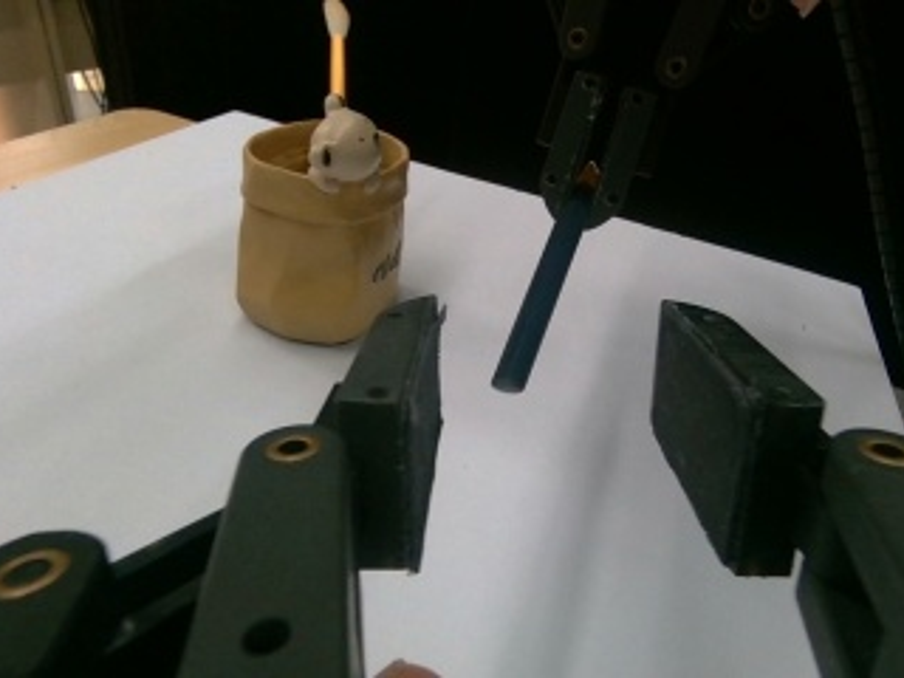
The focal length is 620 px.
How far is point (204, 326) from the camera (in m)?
0.277
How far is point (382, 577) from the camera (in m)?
0.192
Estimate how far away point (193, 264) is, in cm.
31.5
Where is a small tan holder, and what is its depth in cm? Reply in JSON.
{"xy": [320, 238], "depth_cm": 24.9}
